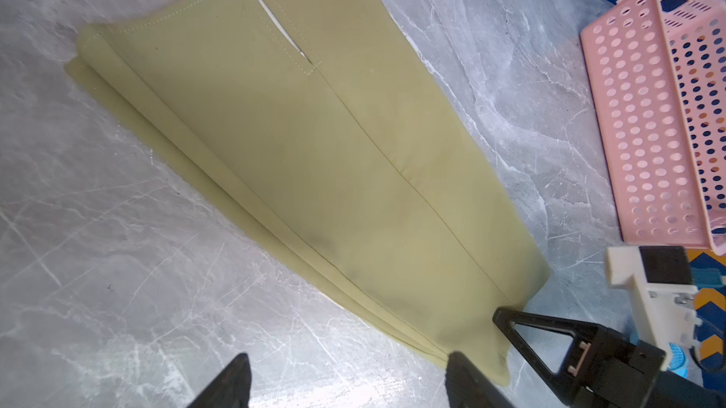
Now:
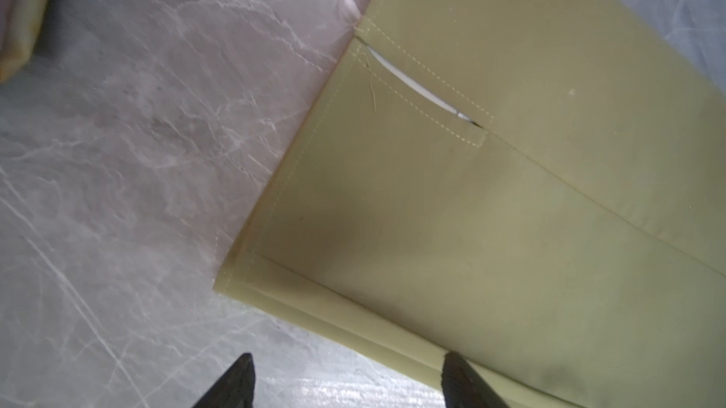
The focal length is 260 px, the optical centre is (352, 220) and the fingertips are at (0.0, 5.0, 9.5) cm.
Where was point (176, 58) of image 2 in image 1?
out of view
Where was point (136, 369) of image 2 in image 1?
[32, 231]
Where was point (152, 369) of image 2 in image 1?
[50, 230]
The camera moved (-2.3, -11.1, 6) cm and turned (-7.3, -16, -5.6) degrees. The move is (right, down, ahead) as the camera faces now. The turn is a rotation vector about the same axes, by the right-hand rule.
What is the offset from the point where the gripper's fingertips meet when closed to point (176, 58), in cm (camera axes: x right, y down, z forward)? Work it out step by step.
Same point in image 1: out of view, so can't triangulate
Estimated depth ≈ 13.9 cm
Right of the camera ≈ -9.4 cm
Down from the camera ≈ -8.1 cm
Offset = (right, down, depth) - fingertips = (-9.4, -8.1, 13.9) - (0.0, 5.0, 9.5) = (-9.4, -13.1, 4.4) cm
Is that point where the fingertips would close? no
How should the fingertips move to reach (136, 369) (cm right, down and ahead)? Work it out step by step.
Same point in image 1: (32, 231)
Lens distortion: small
With the camera's turn undone = (32, 231) rotated by (7.3, 16, 5.6) degrees = (171, 178)
Shift in y = 178 - 369 = -191 px
Pixels from centre = 178 - 220 = -42 px
Depth = (focal length · move down - pixels from centre · move ahead) / shift = (260 · (-11.1) - (-42) · 6) / (-191) = (-2886 - (-252)) / (-191) = -2634 / (-191) = 13.8 cm
Right of the camera ≈ -11.5 cm
Down from the camera ≈ 7.5 cm
Offset = (right, down, depth) - fingertips = (-11.5, 7.5, 13.8) - (0.0, 5.0, 9.5) = (-11.5, 2.5, 4.3) cm
Is that point where the fingertips would close? no
